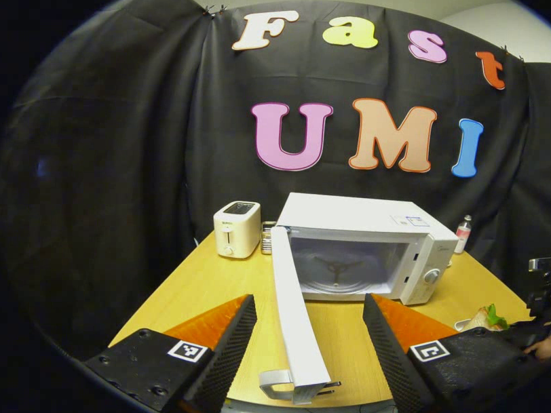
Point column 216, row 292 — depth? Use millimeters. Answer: It's 504 millimeters away.
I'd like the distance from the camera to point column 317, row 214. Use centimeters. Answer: It's roughly 45.1 centimeters from the lens.
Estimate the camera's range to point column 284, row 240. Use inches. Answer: It's roughly 13.9 inches from the lens.
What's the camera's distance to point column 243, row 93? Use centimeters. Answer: I'd say 73.6 centimeters.
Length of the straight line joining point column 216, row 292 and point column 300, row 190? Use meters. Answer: About 0.515 meters.
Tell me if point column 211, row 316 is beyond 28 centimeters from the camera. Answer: No
